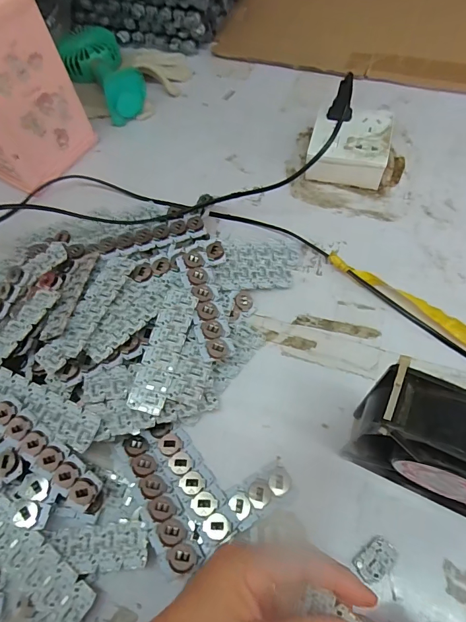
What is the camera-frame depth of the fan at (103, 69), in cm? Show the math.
Edge pixels: (72, 31), (135, 119)
True span parallel to the image plane: about 15.2 cm
Apparent span = sqrt((135 - 72)^2 + (119 - 31)^2) = 108 px
Focal length: about 390 px
Distance = focal length * true span / apparent span = 390 * 15.2 / 108 = 54.9 cm
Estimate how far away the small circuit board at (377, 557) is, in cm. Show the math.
Edge pixels: (358, 576), (392, 544)
True span parallel to the image plane: about 3.3 cm
Apparent span = sqrt((392 - 358)^2 + (576 - 544)^2) = 47 px
Distance = focal length * true span / apparent span = 390 * 3.3 / 47 = 27.4 cm
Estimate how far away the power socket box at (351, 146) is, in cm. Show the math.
Edge pixels: (307, 150), (390, 150)
True span parallel to the image plane: about 9.7 cm
Apparent span = 390 - 307 = 83 px
Distance = focal length * true span / apparent span = 390 * 9.7 / 83 = 45.6 cm
